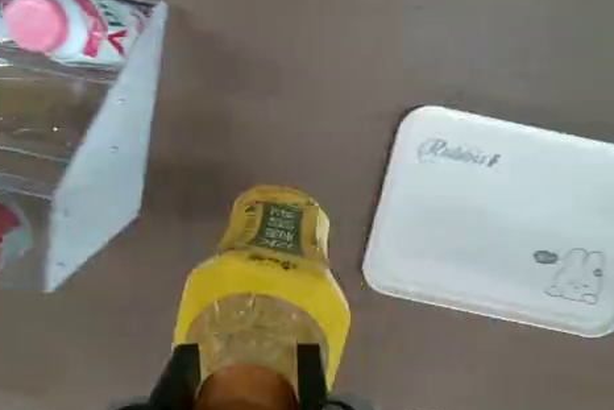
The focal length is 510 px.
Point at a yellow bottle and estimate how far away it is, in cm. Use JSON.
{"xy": [266, 295], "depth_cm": 17.3}
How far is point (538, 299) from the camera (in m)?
0.590
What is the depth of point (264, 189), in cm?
33.1
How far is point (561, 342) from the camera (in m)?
0.602
